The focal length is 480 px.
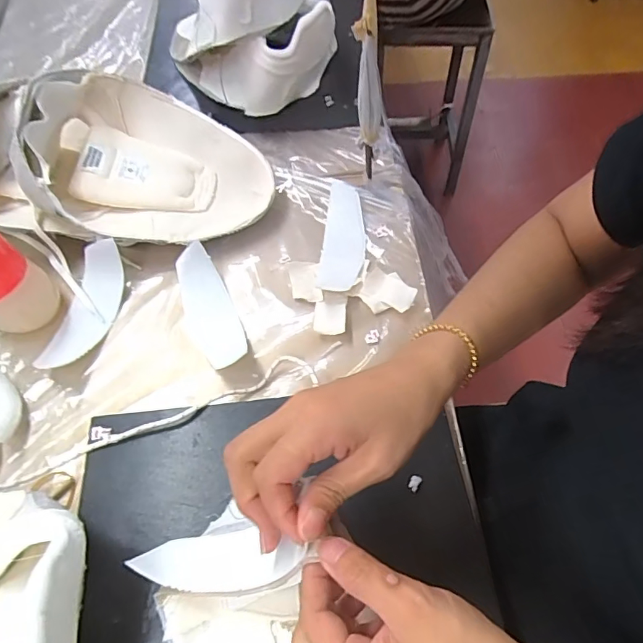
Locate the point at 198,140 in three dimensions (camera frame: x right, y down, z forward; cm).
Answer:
(-12.9, -19.3, 57.8)

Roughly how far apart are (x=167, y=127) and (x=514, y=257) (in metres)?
0.414

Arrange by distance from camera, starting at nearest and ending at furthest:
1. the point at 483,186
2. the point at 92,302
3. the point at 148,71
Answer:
the point at 92,302
the point at 148,71
the point at 483,186

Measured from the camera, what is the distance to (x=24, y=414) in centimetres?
44.6

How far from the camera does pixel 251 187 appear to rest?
1.886ft

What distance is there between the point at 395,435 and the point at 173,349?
293 mm

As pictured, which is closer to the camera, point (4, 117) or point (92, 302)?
point (92, 302)

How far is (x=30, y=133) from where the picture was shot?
505mm

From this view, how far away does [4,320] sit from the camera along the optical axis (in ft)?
1.601

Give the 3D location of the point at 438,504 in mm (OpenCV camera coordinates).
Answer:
(93, 145, 350)

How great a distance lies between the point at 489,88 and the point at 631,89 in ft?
1.974

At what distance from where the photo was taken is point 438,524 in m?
0.340

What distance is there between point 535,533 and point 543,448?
8.2 cm

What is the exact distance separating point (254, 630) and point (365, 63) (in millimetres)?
473

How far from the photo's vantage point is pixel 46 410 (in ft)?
1.475

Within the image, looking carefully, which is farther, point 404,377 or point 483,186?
point 483,186

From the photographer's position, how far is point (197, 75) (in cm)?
66.4

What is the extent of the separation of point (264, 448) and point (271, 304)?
0.266 metres

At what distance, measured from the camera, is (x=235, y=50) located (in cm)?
61.0

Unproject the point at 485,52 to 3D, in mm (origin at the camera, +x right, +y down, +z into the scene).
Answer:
(417, -653, 1235)

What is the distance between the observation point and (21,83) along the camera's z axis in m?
0.574

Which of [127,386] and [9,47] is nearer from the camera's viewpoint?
[127,386]

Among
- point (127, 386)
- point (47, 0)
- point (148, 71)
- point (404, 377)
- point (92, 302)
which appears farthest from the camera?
point (47, 0)
